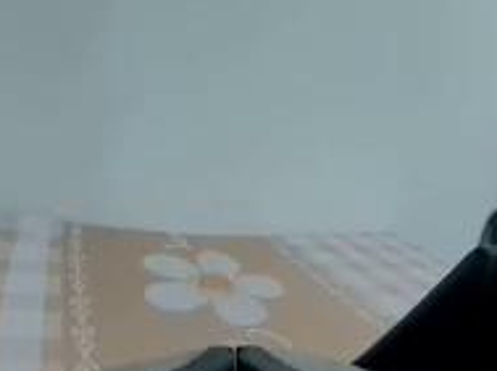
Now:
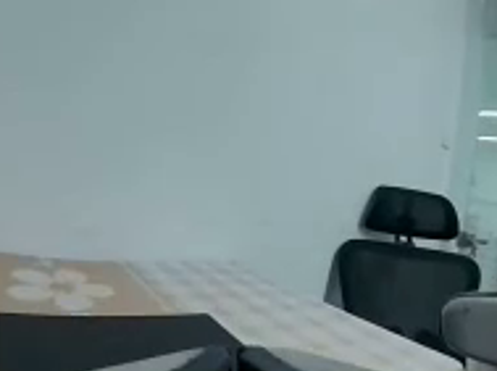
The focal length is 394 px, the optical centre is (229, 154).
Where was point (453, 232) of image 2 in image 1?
out of view
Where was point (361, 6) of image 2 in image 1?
out of view
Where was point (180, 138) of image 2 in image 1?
[340, 78]
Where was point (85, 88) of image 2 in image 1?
[228, 10]
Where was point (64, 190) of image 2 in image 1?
[201, 146]
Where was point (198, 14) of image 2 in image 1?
out of view
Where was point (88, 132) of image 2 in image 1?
[231, 70]
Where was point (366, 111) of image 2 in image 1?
out of view
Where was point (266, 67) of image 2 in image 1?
out of view
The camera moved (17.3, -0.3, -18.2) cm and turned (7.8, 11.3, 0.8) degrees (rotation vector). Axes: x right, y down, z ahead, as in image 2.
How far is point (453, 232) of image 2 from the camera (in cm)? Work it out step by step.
Match in image 1: out of view, so can't triangulate
Depth ≈ 130.4 cm
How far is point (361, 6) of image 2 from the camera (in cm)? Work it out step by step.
Match in image 1: out of view, so can't triangulate
Depth ≈ 127.3 cm
